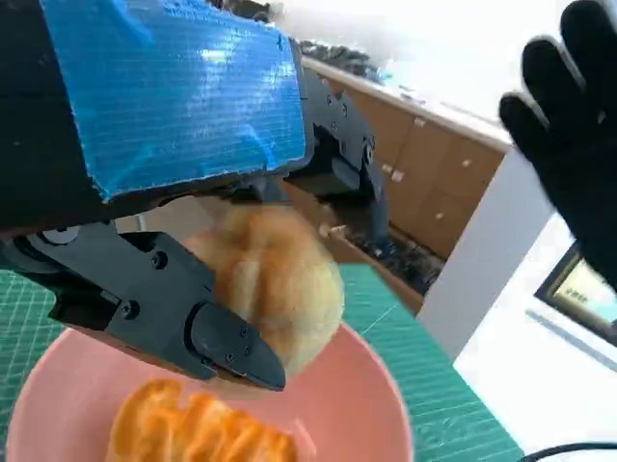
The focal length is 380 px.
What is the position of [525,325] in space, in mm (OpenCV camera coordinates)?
(588, 249, 1008)

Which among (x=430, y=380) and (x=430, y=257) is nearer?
(x=430, y=380)

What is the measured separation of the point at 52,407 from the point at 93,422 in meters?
0.033

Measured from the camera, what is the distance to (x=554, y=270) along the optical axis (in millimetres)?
935

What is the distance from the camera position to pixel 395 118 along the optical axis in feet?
5.824

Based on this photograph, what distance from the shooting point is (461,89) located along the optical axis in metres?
1.857

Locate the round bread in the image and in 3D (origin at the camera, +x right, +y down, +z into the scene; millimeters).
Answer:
[274,280], at (-11, 16, 126)

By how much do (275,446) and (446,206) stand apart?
5.167ft

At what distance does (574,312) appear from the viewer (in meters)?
0.909

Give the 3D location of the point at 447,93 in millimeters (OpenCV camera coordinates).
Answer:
(713, -709, 1907)

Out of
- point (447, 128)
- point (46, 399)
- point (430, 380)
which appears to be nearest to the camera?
point (46, 399)

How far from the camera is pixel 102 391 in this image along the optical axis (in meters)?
0.216

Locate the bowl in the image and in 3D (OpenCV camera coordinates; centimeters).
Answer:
(357, 404), at (3.5, 12.0, 26.4)

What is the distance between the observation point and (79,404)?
0.198 m

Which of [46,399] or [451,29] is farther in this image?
[451,29]

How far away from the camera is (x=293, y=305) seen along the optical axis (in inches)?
5.02

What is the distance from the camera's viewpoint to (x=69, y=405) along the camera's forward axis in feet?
0.627

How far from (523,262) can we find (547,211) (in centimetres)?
12.7

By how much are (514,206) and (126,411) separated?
0.887m
